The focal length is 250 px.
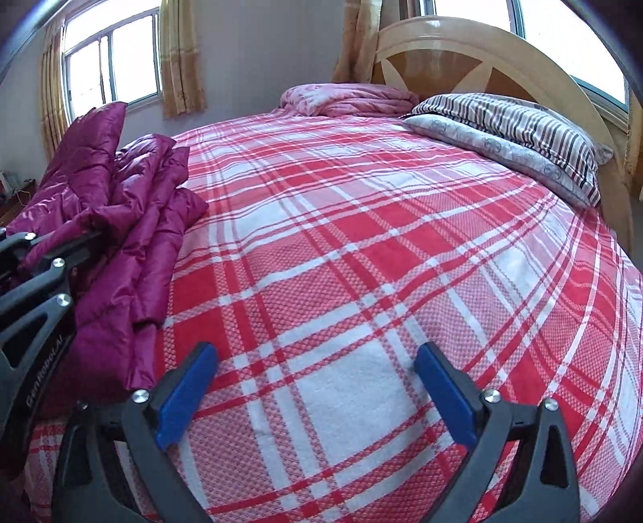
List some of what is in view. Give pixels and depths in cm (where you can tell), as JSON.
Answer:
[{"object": "wooden headboard", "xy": [462, 52]}, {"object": "folded pink quilt", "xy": [350, 99], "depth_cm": 78.2}, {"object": "striped pillow", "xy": [523, 125]}, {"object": "jacket", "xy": [133, 225], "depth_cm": 12.8}]

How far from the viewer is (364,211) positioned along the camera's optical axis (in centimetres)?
20.7

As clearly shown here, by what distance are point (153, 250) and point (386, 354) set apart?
0.527 feet

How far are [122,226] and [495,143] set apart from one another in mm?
635

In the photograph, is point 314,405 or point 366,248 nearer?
point 314,405

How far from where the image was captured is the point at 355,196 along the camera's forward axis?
0.759ft

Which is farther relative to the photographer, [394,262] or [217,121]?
[217,121]

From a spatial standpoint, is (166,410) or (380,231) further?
(380,231)

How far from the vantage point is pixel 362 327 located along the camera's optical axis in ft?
0.408

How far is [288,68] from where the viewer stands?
1629 millimetres

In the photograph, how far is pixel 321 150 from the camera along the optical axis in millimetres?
389

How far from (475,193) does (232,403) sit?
1.041 ft

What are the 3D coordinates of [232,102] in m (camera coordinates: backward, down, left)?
(-1.668, -1.488, 0.702)

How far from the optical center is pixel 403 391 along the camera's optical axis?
100mm

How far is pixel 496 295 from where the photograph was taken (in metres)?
0.132

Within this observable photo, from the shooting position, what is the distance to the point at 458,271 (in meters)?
0.147

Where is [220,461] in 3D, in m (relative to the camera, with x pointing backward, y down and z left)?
(-0.078, 0.080, 0.040)

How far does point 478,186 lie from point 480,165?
0.143m
